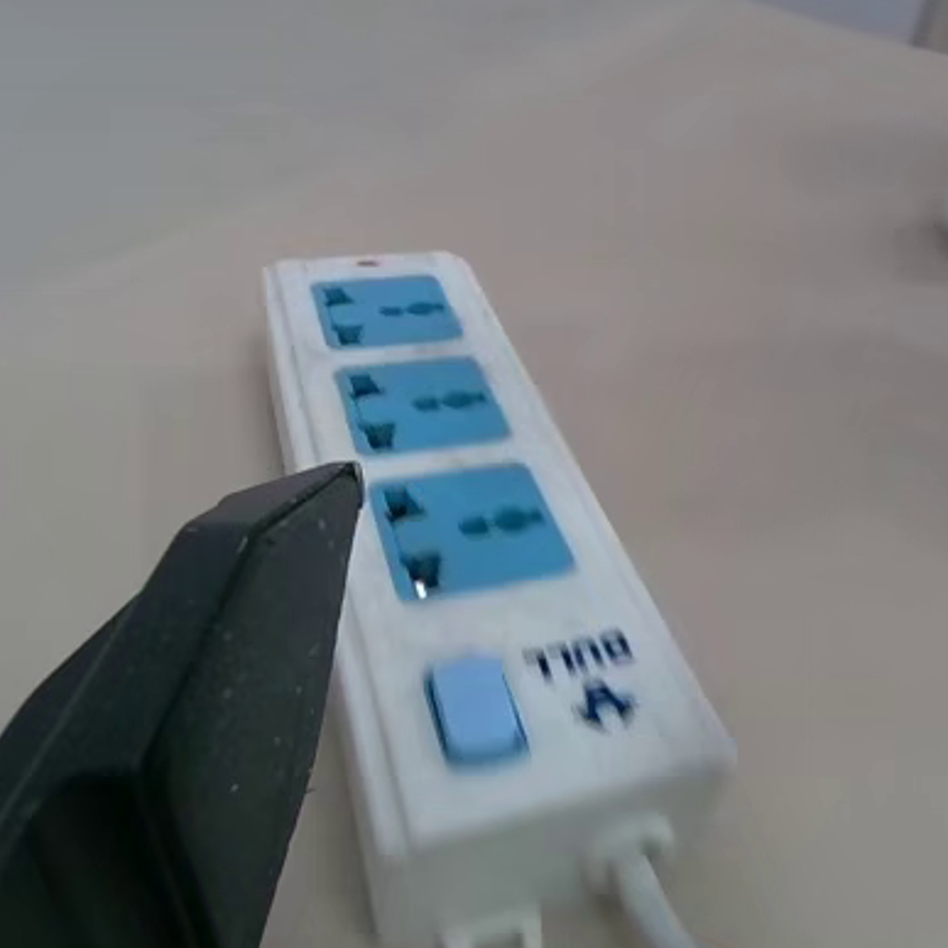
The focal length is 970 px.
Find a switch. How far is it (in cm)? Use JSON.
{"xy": [471, 709], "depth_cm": 15.0}
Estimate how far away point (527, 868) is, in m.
0.151
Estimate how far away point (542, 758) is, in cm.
14.8
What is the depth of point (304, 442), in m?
0.204
